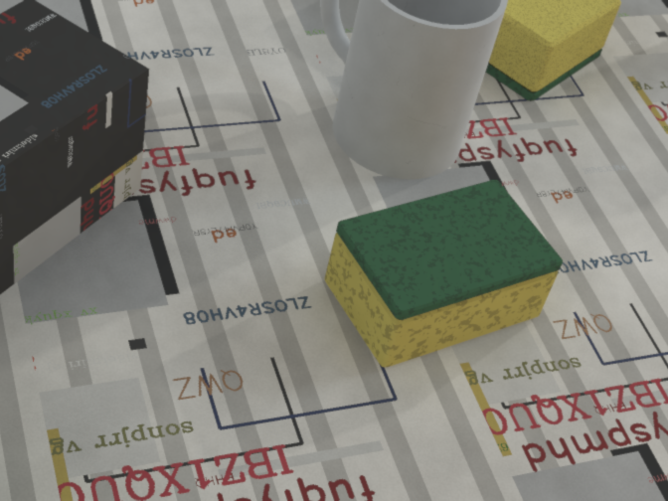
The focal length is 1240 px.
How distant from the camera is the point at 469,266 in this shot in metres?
0.535

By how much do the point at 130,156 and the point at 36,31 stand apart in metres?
0.068

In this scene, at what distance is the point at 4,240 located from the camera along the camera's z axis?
0.510 meters

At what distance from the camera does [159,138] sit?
0.615 m

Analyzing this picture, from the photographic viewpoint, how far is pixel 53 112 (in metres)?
0.506

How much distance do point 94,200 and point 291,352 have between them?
112mm

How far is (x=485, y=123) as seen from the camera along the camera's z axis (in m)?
0.665

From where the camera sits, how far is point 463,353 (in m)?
0.552

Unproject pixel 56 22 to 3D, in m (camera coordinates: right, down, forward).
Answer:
(-0.122, -0.100, 0.546)

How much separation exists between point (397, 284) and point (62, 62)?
17.0 centimetres

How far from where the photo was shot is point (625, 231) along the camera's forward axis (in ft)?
2.053

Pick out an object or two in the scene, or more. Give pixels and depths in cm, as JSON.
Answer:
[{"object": "sponge", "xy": [439, 270], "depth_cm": 53.0}]

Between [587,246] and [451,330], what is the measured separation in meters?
0.110

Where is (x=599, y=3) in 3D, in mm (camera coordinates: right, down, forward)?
(148, -138, 691)

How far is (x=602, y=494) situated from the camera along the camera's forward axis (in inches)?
20.18
